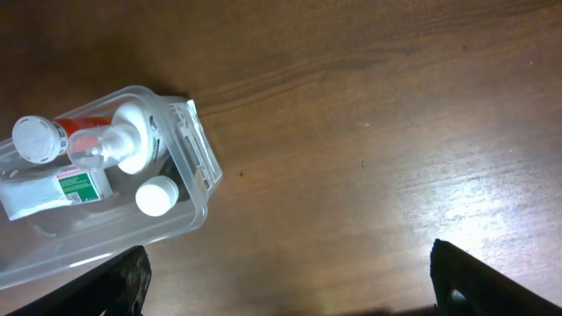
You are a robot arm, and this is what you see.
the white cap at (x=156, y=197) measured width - 35 millimeters
